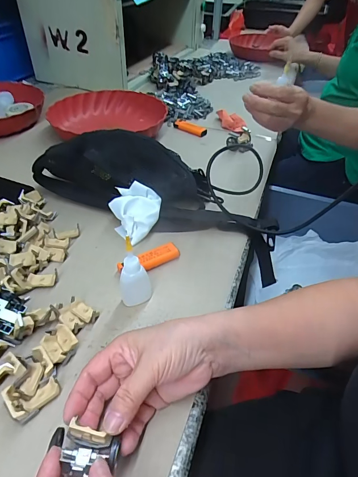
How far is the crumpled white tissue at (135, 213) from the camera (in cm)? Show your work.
Edge pixels: (151, 189), (117, 232)
True size ≈ 8.0 cm
Apparent size = sqrt((151 - 117)^2 + (232 - 189)^2) = 55 px
Focal length ≈ 330 px
Distance = focal length * true size / apparent size = 330 * 8.0 / 55 = 48.0 cm
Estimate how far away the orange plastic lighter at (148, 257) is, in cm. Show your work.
Edge pixels: (119, 272), (177, 248)
True size ≈ 8.2 cm
Apparent size = sqrt((177 - 119)^2 + (272 - 248)^2) = 63 px
Distance = focal length * true size / apparent size = 330 * 8.2 / 63 = 43.0 cm
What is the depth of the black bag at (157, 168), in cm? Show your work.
Edge pixels: (42, 154), (265, 229)
True size ≈ 36.5 cm
Apparent size = sqrt((265 - 42)^2 + (229 - 154)^2) = 235 px
Distance = focal length * true size / apparent size = 330 * 36.5 / 235 = 51.3 cm
